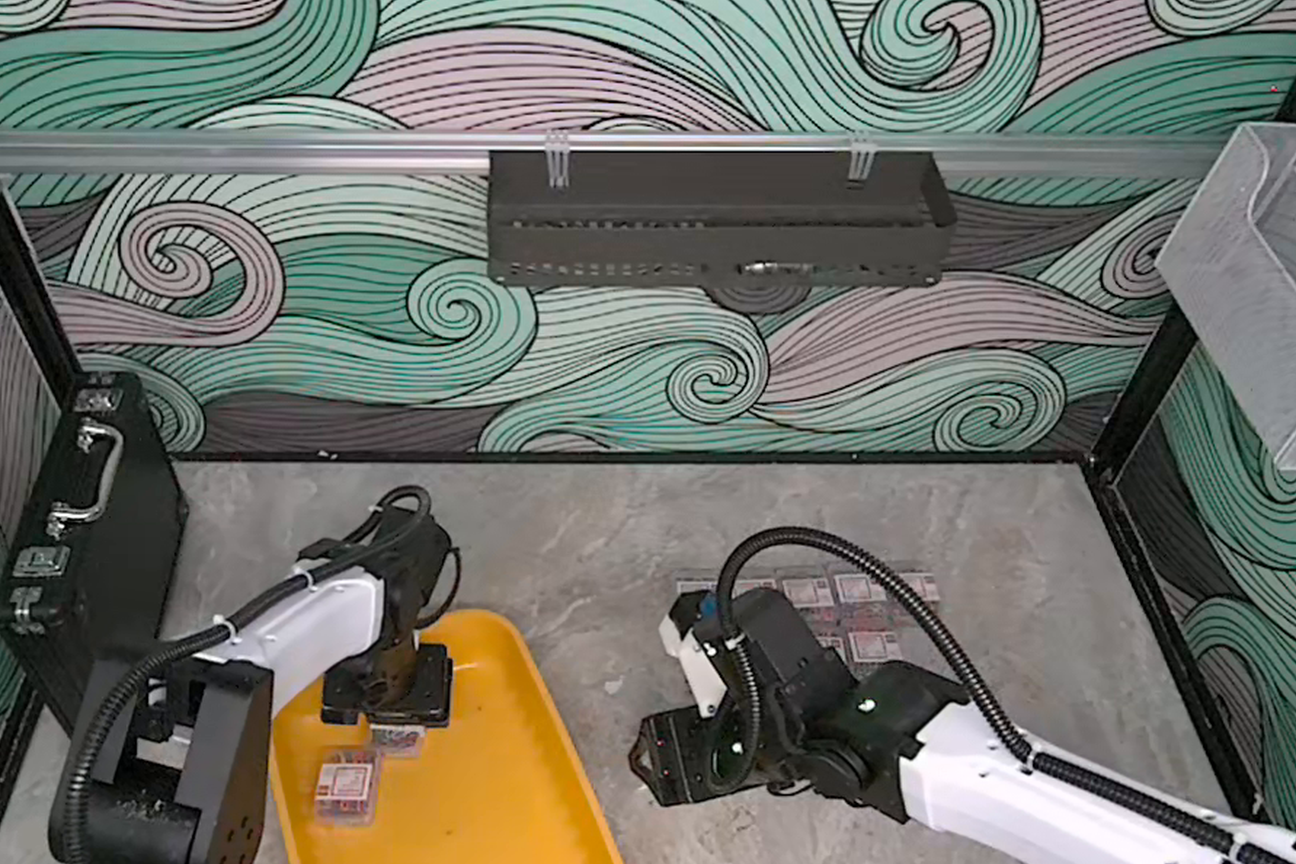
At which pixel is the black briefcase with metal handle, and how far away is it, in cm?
(82, 605), 86.8 cm
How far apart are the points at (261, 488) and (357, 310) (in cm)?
23.6
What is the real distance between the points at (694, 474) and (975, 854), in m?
0.509
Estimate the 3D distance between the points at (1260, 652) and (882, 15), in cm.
69.5
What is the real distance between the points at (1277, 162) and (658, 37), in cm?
56.6
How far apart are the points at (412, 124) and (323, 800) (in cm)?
61.9
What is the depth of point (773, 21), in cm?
89.7
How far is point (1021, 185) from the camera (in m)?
1.020
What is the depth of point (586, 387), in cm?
120.8
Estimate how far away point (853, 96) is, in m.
0.950
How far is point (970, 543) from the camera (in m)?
1.161
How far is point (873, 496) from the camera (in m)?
1.208
